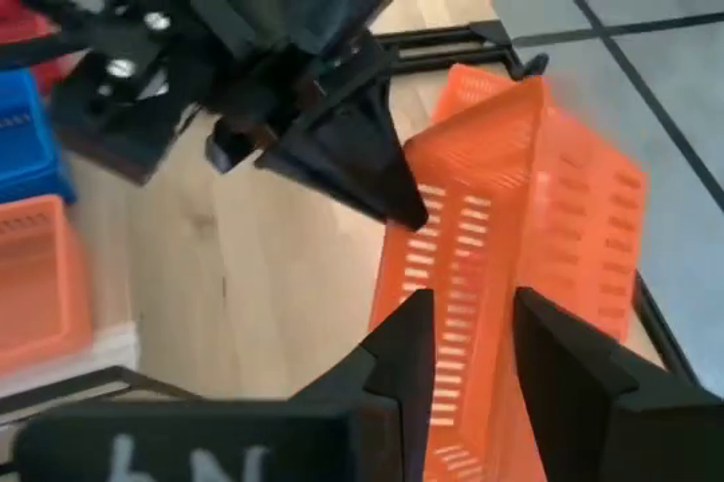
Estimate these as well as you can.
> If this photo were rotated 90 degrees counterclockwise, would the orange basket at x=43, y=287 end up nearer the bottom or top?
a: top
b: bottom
b
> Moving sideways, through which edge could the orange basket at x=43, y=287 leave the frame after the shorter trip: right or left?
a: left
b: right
a
